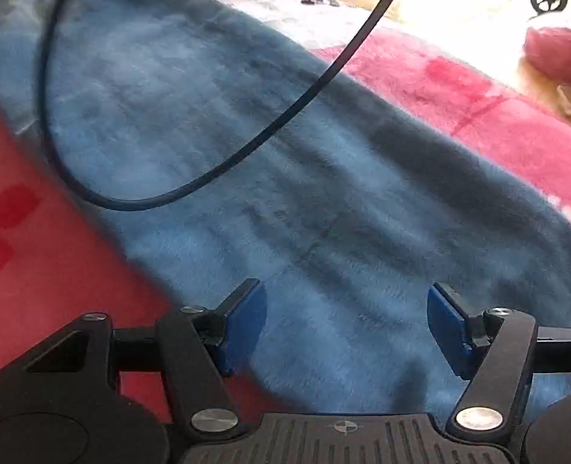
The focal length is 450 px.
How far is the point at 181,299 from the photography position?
17.1 centimetres

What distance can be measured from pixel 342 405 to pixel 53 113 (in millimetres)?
215

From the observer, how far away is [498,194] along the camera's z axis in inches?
7.45

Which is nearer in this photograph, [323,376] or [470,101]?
[323,376]

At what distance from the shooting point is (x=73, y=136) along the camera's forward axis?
219mm

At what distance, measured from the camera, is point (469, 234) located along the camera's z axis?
185 millimetres

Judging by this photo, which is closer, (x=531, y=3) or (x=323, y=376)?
(x=323, y=376)

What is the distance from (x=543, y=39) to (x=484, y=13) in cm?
39.9

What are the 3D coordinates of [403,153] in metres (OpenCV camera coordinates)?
(0.057, -0.038, 0.210)

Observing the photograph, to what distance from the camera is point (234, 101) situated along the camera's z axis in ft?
0.744

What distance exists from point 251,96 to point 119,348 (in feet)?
0.545

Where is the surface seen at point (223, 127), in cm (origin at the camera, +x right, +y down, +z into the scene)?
(-3.1, -5.1, 21.7)

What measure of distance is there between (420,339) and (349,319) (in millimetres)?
28

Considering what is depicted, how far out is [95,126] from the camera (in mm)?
220

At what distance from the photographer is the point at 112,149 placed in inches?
8.22

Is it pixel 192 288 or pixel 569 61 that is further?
pixel 569 61

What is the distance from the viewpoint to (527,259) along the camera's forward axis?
17.4 centimetres

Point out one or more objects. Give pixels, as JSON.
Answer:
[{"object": "black cable", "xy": [45, 123]}]
